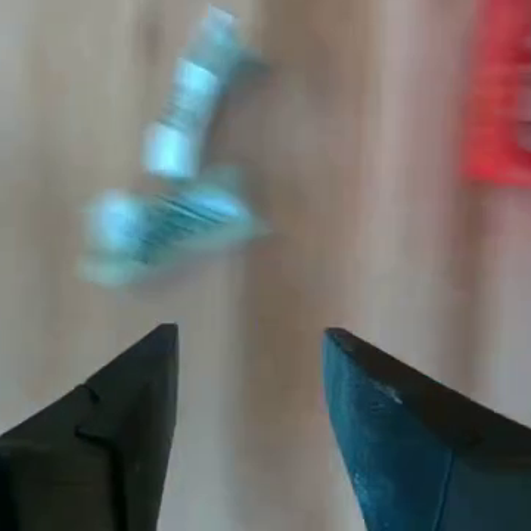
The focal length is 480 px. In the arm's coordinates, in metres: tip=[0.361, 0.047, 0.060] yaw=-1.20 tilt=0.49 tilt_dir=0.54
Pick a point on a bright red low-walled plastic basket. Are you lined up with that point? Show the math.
Bright red low-walled plastic basket: pixel (500, 162)
Where the gripper would land: (259, 346)
Gap right in the image ~ 0.080 m
Gap up in the image ~ 0.060 m
Image right, in the arm's axes = (cos(yaw), sin(yaw)) = (cos(-1.20), sin(-1.20)) = (0.362, -0.932)
Image up, in the arm's axes = (-sin(yaw), cos(yaw)) = (0.932, 0.362)
Move = gap right * image right + gap up * image up = 0.080 * (0.362, -0.932) + 0.060 * (0.932, 0.362) = (0.085, -0.053) m
Target = tip + move = (0.361, 0.047) + (0.085, -0.053) = (0.446, -0.006) m
Length of the move = sqrt(0.085**2 + (-0.053)**2) = 0.100 m
Lined up (within 0.02 m)? 0.100 >= 0.02, so no
